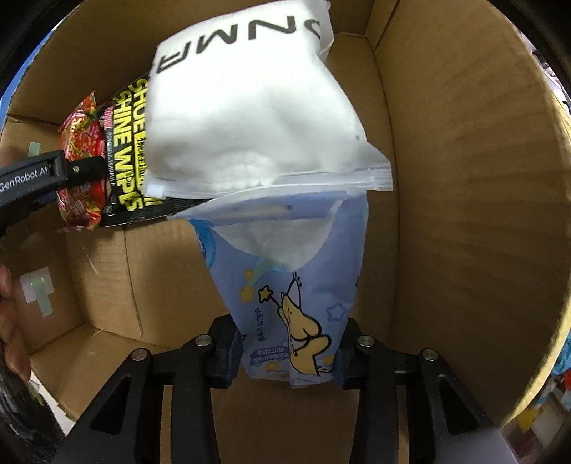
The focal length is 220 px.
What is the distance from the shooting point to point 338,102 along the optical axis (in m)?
0.066

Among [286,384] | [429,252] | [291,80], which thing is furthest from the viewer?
[286,384]

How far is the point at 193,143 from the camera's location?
74 mm

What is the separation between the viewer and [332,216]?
6.5 cm

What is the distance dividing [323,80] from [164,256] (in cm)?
14.1

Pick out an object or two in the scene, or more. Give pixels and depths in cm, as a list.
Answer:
- white pouch [250, 118]: 6.9 cm
- pale blue tissue pack [286, 286]: 7.7 cm

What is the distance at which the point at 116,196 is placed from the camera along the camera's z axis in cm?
11.7

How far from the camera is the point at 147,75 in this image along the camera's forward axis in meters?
0.099

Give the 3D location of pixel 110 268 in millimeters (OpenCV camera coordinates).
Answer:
(-146, 25, 144)

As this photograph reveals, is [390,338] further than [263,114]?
Yes

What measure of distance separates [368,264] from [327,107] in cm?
9.6

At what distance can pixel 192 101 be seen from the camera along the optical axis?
0.065m

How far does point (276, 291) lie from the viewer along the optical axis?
0.268 ft

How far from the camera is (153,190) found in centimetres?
9.9

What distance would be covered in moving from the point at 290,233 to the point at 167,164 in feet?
0.200

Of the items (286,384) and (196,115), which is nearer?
(196,115)

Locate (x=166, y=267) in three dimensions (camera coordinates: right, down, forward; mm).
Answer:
(-82, 20, 139)

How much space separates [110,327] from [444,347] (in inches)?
10.09
